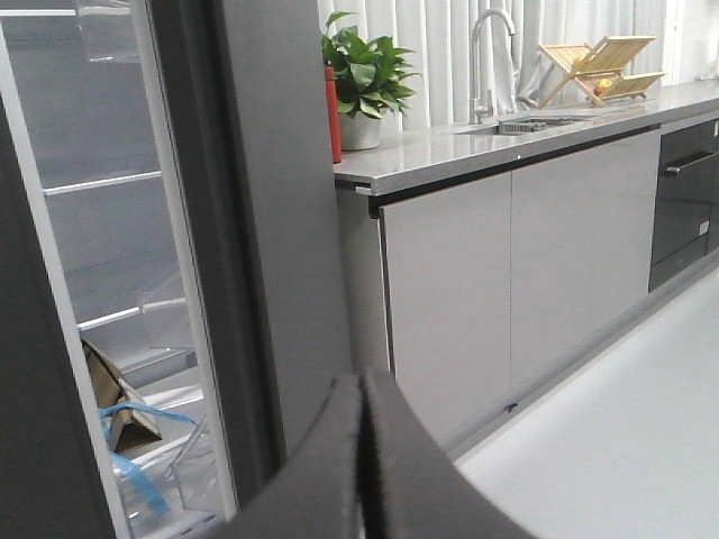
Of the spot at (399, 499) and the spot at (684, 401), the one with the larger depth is the spot at (684, 401).
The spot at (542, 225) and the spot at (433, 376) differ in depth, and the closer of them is the spot at (433, 376).
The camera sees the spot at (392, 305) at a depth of 1.4 meters.
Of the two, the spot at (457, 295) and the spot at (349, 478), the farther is the spot at (457, 295).
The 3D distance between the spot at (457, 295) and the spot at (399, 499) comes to 1.5 meters.
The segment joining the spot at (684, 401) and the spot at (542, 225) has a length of 0.7 meters.
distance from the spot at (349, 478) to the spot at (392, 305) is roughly 1.3 meters
